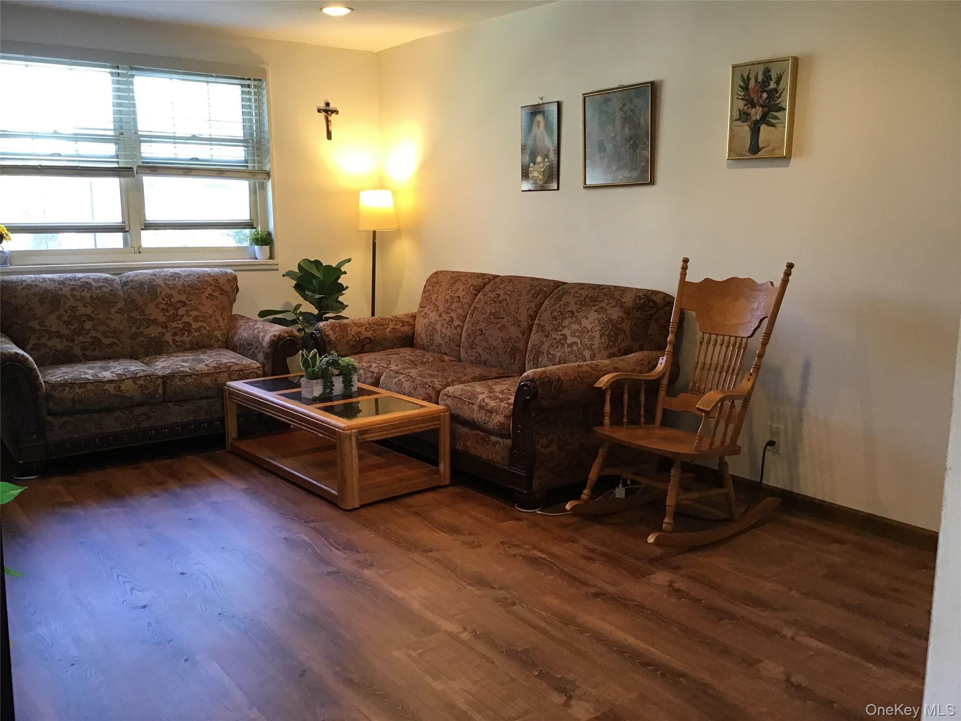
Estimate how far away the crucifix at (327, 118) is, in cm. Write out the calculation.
Edges: (320, 106), (331, 140)
Real size ≈ 25.0 cm
Apparent size = √((331 - 320)² + (140 - 106)²) = 36 px
Focal length ≈ 860 px
Distance = focal length × real size / apparent size = 860 × 25.0 / 36 = 597.2 cm
